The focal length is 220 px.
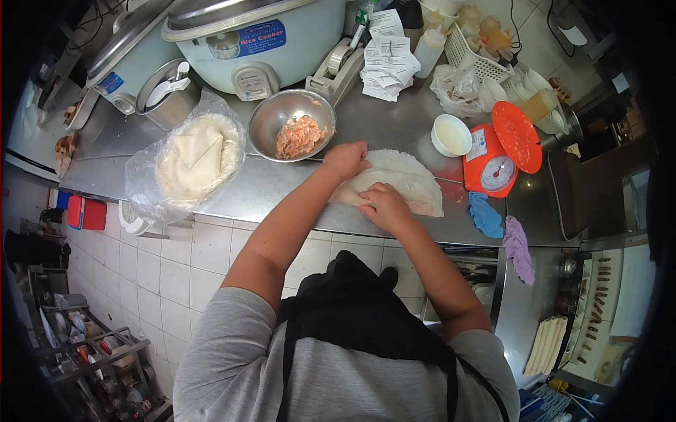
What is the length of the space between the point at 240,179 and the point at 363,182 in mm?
264

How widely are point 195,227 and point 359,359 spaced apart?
1.41 meters

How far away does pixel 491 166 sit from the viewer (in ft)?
1.30

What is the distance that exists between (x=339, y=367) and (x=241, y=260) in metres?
0.18

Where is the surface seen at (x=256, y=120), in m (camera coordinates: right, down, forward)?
(-0.158, -0.186, 0.390)

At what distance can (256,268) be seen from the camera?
0.26 m

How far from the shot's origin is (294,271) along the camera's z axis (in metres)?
1.22

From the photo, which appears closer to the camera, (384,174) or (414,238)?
(414,238)

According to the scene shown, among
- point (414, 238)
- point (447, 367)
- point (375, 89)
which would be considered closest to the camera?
point (447, 367)

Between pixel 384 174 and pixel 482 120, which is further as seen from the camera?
pixel 482 120

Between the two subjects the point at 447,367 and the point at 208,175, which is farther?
the point at 208,175

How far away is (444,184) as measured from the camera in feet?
1.50

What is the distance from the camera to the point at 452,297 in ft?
0.94

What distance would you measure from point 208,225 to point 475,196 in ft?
4.62

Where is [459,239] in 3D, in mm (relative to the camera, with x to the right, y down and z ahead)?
(288, 64, 441)

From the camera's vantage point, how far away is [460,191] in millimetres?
455

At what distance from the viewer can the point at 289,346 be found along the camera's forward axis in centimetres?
18.2

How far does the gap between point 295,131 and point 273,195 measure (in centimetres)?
14.2

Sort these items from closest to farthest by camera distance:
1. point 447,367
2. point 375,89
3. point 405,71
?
point 447,367 → point 405,71 → point 375,89

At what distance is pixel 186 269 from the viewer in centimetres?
117.4

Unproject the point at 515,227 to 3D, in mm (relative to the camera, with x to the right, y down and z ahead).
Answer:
(487, 41, 432)

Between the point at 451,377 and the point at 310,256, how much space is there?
3.583ft

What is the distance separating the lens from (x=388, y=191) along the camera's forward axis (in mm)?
387
